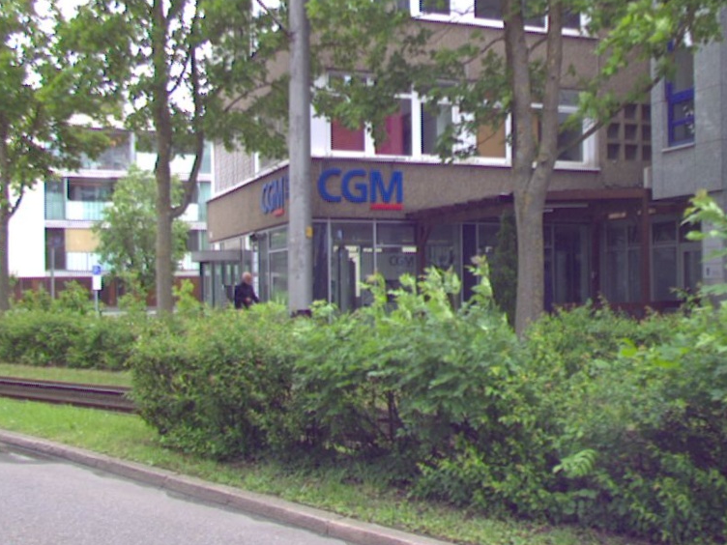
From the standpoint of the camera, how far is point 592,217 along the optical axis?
20.2 meters

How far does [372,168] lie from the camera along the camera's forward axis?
2218cm

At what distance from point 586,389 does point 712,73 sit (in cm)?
1232

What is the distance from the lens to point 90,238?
46.2 meters

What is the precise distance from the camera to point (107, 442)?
32.3 ft

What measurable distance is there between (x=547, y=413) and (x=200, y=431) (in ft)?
13.0

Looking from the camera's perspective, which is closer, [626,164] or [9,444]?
[9,444]

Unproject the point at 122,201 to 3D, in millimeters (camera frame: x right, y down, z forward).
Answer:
(-11631, -3355, 47515)

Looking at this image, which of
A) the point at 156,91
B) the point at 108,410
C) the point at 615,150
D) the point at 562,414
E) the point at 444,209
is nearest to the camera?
the point at 562,414

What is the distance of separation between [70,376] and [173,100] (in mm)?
5459

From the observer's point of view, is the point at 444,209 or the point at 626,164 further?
the point at 626,164

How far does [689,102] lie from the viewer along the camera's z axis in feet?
57.4

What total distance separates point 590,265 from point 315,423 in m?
18.0

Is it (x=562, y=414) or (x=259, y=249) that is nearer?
(x=562, y=414)

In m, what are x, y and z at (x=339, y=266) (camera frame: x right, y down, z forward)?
(-0.53, -0.15, 22.63)

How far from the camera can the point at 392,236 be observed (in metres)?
22.6

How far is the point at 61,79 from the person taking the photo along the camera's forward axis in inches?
839

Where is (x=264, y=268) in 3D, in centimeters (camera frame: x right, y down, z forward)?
(-265, -12, 2625)

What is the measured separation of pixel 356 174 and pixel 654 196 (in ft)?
22.9

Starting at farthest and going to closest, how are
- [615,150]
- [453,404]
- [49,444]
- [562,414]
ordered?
1. [615,150]
2. [49,444]
3. [453,404]
4. [562,414]

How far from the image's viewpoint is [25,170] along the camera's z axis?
2232cm

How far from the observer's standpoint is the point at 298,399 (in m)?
7.37

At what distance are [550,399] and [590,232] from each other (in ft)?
62.3
